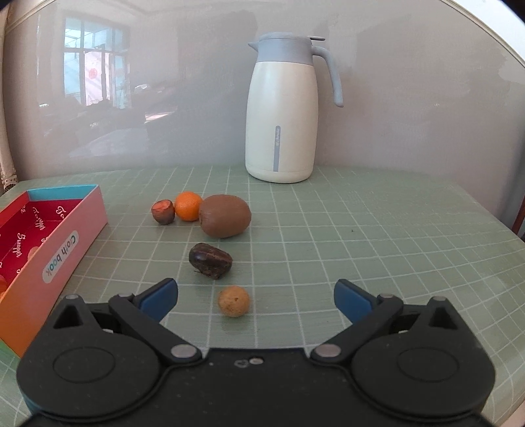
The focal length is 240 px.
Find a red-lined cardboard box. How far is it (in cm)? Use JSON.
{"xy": [68, 217], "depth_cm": 20.7}
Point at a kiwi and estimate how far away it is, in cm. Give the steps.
Position in the image: (225, 215)
Edges: (199, 216), (251, 216)
Apparent size = 251 - 199 = 52 px
Physical size ≈ 5.9 cm
Distance = focal length · physical size / apparent size = 240 · 5.9 / 52 = 27.2 cm
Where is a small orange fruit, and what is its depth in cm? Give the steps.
Position in the image: (186, 203)
Edges: (184, 220), (190, 191)
Apparent size = √((190 - 184)² + (220 - 191)²) = 30 px
Physical size ≈ 3.8 cm
Distance = focal length · physical size / apparent size = 240 · 3.8 / 30 = 30.4 cm
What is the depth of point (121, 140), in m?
0.487
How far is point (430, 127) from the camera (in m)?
0.479
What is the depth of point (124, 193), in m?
0.381
